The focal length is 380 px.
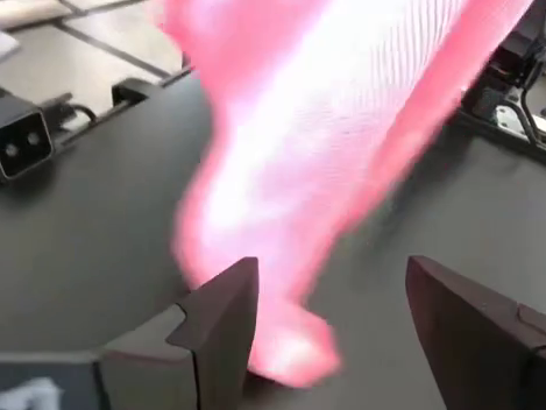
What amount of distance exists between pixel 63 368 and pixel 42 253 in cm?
25.4

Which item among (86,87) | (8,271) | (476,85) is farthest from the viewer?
(86,87)

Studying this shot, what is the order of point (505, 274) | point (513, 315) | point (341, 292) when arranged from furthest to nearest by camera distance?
point (505, 274), point (341, 292), point (513, 315)

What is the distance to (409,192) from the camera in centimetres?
39.9

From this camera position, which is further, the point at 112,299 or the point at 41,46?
the point at 41,46

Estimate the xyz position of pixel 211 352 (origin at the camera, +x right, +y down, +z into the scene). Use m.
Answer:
(-0.011, 0.026, 0.066)

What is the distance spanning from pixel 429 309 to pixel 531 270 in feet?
1.135

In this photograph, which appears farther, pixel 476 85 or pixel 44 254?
pixel 476 85

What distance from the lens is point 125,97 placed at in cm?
40.9

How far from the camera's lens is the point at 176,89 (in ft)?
1.407

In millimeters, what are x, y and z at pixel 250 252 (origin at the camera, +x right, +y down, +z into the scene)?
(-10, 21, 170)

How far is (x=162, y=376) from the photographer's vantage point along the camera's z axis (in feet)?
0.160

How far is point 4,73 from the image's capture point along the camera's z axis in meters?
1.778

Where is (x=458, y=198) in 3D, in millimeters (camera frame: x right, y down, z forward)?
(208, -7, 412)

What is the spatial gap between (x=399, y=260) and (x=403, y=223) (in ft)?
0.163

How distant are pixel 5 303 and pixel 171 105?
0.807 ft

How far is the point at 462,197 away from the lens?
0.417 m

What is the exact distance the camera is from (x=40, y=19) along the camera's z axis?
7.332ft

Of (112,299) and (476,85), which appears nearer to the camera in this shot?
(112,299)

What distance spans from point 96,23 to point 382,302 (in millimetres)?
2630

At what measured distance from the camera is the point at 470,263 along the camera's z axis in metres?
0.343

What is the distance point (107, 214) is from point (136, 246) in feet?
0.119

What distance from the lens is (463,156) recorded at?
48.5 cm
